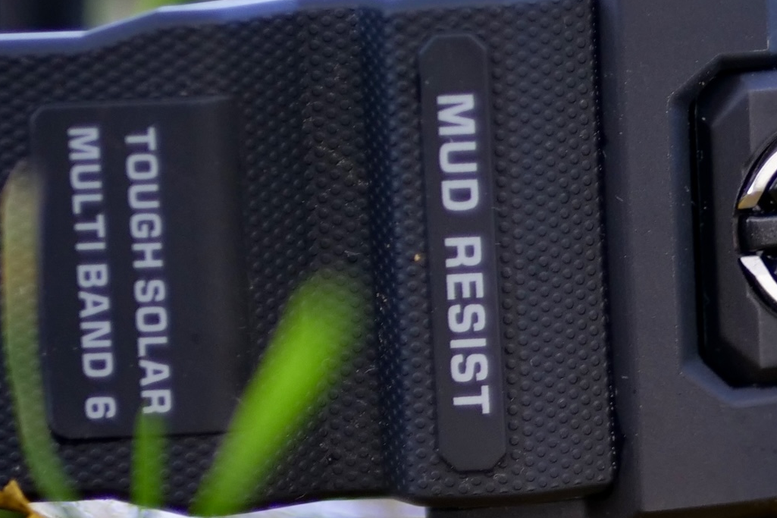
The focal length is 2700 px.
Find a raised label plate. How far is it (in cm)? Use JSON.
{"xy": [462, 249], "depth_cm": 15.2}
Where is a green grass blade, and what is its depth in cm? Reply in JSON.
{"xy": [35, 417], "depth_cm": 14.8}
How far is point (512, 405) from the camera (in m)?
0.153
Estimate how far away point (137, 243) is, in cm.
15.2
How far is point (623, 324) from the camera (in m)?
0.154
